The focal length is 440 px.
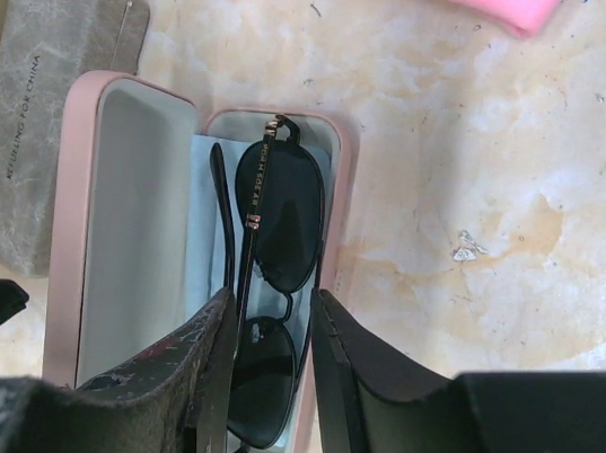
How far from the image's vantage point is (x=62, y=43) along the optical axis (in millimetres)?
209

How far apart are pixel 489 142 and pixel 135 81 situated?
12.6 centimetres

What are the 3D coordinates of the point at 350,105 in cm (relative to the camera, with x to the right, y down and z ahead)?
(2.0, -5.0, 18.6)

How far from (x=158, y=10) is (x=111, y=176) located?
127 millimetres

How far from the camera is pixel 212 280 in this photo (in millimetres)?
203

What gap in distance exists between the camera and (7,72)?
0.744 ft

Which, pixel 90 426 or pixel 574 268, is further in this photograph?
pixel 574 268

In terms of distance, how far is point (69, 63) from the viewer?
0.21 m

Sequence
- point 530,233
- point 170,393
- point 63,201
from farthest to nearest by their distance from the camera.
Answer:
point 530,233
point 63,201
point 170,393

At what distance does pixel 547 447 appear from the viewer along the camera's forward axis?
0.03 metres

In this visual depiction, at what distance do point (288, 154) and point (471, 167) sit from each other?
0.07 m

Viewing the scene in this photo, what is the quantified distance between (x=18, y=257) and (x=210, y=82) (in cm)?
13.8

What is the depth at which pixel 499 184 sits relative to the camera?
16.3 centimetres

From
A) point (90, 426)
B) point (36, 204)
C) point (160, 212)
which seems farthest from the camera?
point (36, 204)

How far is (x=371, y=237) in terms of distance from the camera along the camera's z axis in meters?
0.18

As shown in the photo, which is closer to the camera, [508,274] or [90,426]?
[90,426]

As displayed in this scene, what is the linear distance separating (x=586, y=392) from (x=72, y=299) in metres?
0.14

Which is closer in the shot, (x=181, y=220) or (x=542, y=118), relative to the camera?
(x=542, y=118)

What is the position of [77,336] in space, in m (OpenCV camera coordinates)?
(-0.074, 0.036, 0.141)

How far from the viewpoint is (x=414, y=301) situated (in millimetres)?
177

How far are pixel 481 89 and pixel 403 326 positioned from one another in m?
0.10

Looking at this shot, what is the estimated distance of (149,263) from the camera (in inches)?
7.06

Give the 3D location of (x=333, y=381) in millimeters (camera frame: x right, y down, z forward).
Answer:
(6, 32, 89)
